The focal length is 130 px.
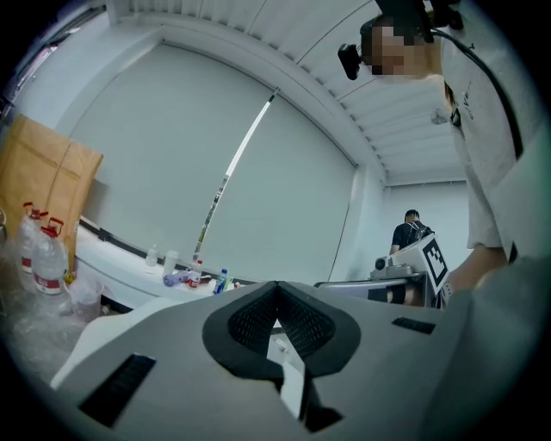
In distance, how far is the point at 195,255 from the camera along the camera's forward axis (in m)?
1.023

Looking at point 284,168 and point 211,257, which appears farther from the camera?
point 284,168

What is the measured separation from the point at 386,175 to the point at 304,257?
2.906m

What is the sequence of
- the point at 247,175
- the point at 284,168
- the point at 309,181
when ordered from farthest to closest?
the point at 309,181
the point at 284,168
the point at 247,175

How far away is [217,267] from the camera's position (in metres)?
1.112

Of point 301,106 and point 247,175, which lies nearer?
point 247,175

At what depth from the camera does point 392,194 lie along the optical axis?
7.984 feet

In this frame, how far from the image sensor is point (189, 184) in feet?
3.255

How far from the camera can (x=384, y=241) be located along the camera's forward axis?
228.6cm

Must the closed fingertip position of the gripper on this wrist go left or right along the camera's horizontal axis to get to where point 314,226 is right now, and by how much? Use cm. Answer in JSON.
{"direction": "right", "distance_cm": 53.3}

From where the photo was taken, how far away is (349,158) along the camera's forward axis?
2117 millimetres

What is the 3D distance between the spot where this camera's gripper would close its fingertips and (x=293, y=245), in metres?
1.450

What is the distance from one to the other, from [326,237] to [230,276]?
138.2 centimetres

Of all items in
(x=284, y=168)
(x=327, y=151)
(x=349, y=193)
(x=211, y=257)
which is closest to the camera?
(x=211, y=257)

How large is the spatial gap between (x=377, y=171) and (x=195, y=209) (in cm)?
323.2

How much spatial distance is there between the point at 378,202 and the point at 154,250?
3.535 m

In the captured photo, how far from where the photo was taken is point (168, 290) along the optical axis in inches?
26.53

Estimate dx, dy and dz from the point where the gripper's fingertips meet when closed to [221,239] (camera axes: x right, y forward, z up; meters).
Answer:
(-0.484, 1.024, -0.144)

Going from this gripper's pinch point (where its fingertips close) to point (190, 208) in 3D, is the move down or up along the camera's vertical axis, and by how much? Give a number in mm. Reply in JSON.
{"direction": "up", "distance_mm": 141}

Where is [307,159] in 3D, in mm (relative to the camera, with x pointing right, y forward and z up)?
(449, 1616, 778)

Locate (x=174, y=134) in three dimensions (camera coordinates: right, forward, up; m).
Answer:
(-0.899, 0.887, 0.755)

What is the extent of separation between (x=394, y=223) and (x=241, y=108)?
3455 millimetres

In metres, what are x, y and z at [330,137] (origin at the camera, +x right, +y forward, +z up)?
(0.918, 1.834, 1.323)

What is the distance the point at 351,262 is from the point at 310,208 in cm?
111.2

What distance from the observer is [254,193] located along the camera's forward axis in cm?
127.8

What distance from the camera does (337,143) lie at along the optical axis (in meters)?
1.928

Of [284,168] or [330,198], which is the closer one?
[284,168]
